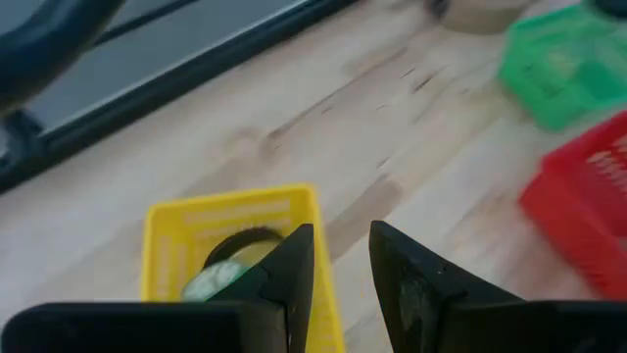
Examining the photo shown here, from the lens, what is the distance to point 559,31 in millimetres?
307

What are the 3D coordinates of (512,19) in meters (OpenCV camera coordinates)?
(0.235, -0.191, 0.374)

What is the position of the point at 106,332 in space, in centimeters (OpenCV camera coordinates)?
(-2.3, 1.7, 3.5)

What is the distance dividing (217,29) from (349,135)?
0.195 metres

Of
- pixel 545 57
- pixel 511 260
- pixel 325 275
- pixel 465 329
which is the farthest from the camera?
pixel 545 57

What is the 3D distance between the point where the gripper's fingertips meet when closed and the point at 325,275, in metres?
0.091

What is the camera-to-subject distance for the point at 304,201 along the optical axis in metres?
0.219

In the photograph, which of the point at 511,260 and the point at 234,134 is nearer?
the point at 511,260

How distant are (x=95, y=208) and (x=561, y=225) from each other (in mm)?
376

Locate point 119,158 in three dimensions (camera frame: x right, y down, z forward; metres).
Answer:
(-0.179, -0.019, 0.286)

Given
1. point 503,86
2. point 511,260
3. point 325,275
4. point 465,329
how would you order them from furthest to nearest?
1. point 503,86
2. point 511,260
3. point 325,275
4. point 465,329

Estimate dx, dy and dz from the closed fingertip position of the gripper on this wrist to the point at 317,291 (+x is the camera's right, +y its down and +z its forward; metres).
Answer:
(-0.009, 0.050, 0.084)

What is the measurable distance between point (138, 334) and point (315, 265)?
16.8 centimetres

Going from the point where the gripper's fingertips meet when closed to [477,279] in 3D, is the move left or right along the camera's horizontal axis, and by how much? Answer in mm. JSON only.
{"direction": "right", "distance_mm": 24}

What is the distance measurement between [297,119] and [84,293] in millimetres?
226

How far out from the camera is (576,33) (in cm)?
29.4

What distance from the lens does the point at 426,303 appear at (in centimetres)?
6.4

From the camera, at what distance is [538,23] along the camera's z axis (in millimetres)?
307

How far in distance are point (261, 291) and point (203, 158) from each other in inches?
9.84

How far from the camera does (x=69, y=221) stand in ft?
0.847

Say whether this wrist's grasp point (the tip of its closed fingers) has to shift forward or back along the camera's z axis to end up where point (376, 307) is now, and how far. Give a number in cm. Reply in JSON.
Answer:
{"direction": "forward", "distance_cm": 12.7}

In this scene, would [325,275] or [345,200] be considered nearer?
[325,275]

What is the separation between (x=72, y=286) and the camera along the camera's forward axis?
0.771 ft

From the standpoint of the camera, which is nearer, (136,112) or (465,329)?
(465,329)

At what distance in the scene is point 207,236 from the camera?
0.238 meters

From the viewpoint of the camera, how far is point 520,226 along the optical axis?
26.9 cm

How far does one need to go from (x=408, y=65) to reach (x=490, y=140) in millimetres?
121
